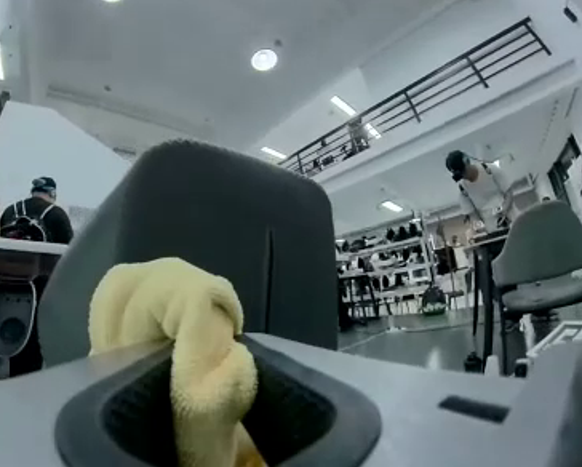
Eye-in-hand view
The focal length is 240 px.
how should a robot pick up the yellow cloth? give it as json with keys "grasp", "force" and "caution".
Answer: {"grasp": "pinch a bunched fold of the cloth", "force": "gentle but firm enough that it doesn't slip", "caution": "lift slowly so it doesn't snag on the dark rim"}
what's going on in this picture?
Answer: a close-up view from a gripper shows a soft, fuzzy item by a dark rounded opening, with people, chairs and work tables in a big bright room behind it.
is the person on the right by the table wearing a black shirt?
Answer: no, the person on the right has a light-coloured top on.
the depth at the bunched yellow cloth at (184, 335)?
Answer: 0.09 m
